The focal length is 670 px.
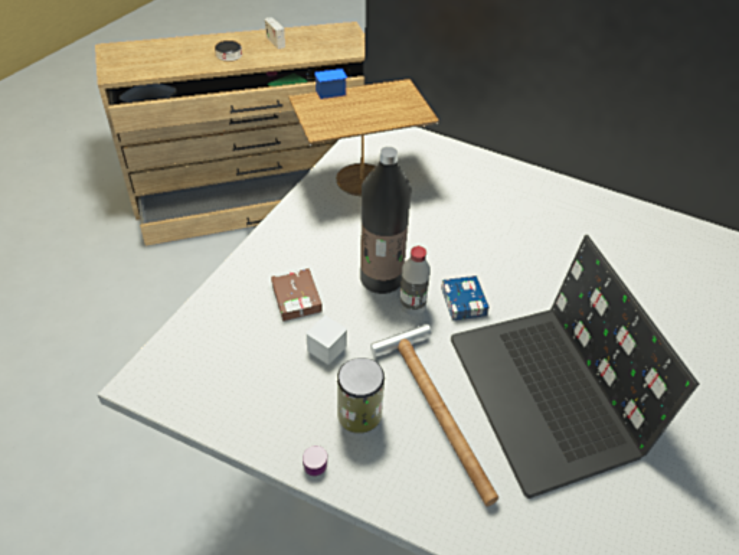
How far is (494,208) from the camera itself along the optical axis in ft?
4.896

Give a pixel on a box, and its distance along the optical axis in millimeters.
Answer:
(296,294), 1277 millimeters

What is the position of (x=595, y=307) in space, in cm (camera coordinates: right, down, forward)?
(39.2, 5.4, 114.0)

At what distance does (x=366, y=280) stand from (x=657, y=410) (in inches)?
22.40

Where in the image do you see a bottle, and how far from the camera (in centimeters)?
[385,224], 117.8 centimeters

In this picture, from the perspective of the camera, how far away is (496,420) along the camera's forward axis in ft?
3.669

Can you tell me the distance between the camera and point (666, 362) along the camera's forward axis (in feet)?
3.244

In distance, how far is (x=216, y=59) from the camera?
220.5cm

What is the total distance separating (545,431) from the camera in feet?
3.623

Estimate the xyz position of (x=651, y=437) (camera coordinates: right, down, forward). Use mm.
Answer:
(447, 254, 1047)

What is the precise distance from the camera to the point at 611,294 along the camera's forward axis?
1093mm

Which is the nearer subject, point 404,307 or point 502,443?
point 502,443

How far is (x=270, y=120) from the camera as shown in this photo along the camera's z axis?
2.327 m

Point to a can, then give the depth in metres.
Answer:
[360,395], 1.035 metres

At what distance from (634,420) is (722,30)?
751mm

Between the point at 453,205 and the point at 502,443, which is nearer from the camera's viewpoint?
the point at 502,443

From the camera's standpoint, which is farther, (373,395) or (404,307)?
(404,307)

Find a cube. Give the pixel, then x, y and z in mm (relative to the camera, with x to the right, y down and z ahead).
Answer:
[326, 339], at (-71, 105, 1177)

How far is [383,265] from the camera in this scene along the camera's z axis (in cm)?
125.6

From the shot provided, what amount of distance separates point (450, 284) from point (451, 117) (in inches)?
20.59

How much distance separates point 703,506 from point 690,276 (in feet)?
1.684
